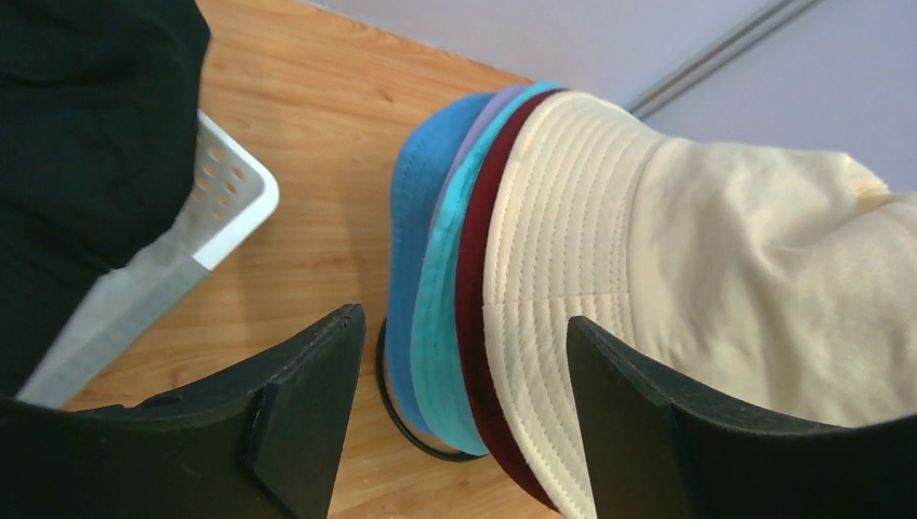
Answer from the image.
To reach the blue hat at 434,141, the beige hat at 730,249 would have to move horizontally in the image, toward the left.
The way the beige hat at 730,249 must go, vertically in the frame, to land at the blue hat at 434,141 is up.
